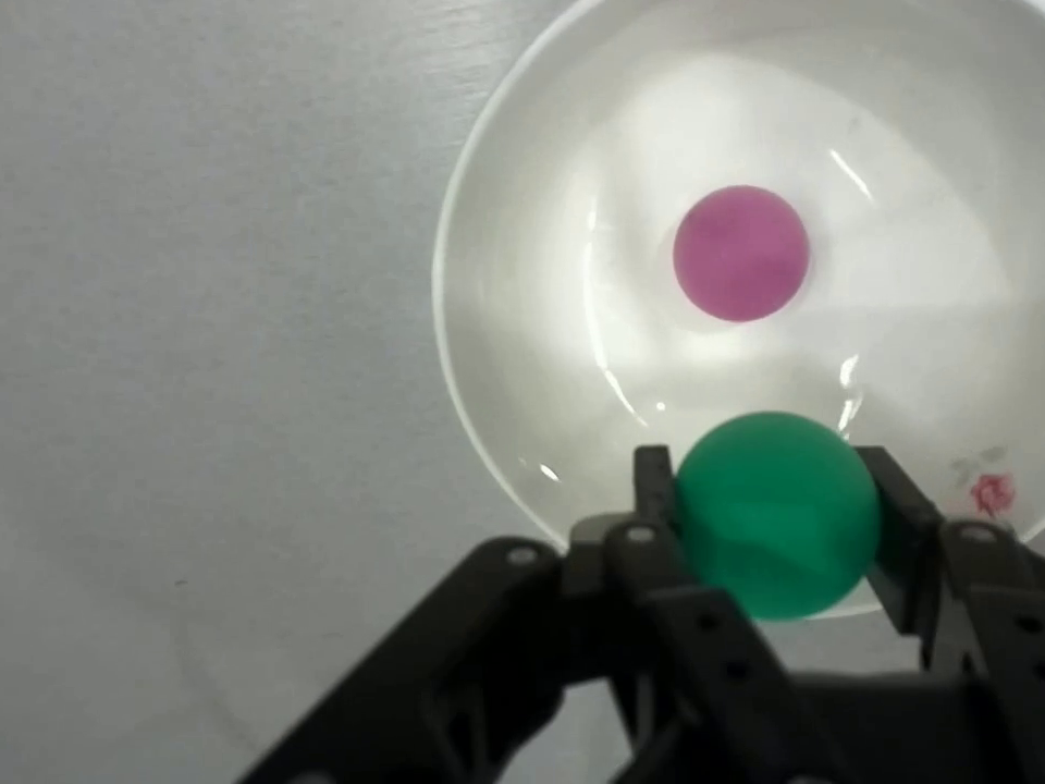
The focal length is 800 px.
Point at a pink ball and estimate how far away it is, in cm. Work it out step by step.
Location: (740, 252)
Opposite edges: (679, 284), (801, 223)
Span in pixels = √((801 − 679)² + (284 − 223)²) = 136 px
Physical span ≈ 3.9 cm
Depth = focal length × physical span / span in pixels = 800 × 3.9 / 136 = 22.9 cm
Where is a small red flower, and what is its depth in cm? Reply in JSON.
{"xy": [991, 493], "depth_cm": 22.1}
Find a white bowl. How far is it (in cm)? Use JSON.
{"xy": [921, 240], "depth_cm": 24.0}
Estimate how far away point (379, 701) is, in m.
0.091
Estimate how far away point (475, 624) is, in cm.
10.4
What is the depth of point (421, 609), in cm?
10.8
